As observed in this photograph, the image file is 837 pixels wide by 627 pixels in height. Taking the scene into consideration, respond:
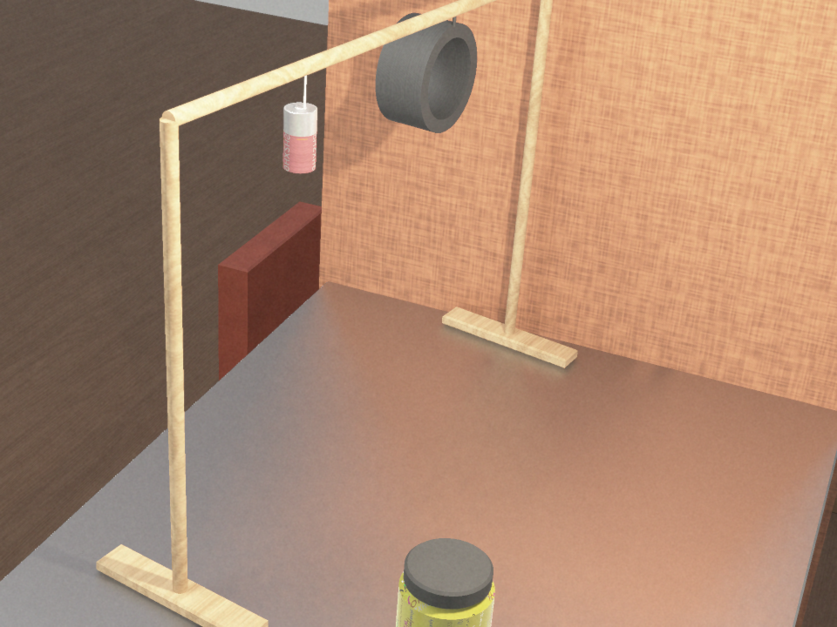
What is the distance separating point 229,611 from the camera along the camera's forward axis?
42.77 inches

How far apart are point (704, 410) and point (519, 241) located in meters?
0.268

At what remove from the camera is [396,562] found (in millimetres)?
1174

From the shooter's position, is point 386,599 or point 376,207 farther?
point 376,207

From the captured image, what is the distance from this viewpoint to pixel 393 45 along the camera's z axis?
1.195 metres

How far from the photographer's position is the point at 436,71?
127.2 cm

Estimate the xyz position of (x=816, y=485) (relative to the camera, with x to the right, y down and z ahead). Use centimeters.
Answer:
(39.0, 16.9, 131.9)

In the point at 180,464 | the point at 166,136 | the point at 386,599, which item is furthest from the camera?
the point at 386,599

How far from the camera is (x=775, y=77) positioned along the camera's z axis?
1.318m

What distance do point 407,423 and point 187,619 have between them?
0.354 metres

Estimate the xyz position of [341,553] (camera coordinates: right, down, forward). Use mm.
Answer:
(-68, 211, 1179)

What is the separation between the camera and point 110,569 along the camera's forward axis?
1.125 m

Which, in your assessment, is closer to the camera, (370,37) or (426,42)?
(370,37)

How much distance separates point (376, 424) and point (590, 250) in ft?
1.038

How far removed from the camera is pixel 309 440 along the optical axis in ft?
4.362

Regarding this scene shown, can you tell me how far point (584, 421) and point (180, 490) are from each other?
1.625 feet

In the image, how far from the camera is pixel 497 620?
111.6 centimetres

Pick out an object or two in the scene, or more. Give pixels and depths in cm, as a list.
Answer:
- battery (300,138): 104.4 cm
